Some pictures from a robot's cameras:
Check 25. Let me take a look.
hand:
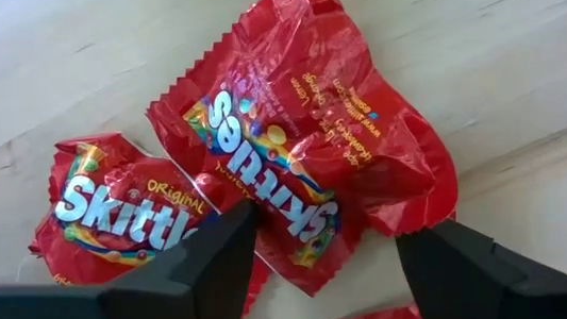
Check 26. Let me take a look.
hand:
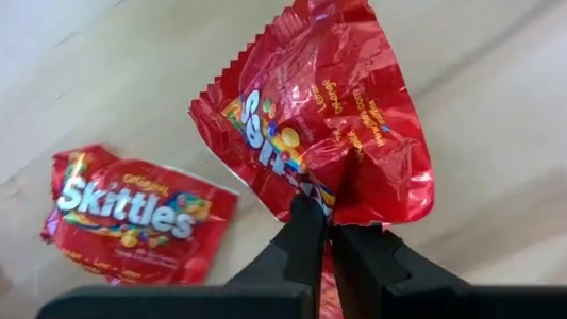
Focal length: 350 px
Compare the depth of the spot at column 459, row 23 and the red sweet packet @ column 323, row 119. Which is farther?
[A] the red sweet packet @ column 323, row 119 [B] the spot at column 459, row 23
[B]

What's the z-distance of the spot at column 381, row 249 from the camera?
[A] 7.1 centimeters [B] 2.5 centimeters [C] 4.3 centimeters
[A]

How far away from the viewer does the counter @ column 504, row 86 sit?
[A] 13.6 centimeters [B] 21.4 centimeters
[A]

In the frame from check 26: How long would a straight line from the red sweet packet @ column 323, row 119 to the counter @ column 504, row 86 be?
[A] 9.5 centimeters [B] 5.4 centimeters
[A]

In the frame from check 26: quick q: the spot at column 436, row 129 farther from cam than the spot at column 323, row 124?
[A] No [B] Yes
[B]

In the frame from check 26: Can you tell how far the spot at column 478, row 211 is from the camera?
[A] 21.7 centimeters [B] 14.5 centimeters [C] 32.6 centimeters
[B]

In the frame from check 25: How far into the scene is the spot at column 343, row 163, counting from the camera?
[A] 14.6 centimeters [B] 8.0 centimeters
[B]

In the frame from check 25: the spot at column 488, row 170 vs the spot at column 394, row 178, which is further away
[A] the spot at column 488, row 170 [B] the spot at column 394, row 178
[A]

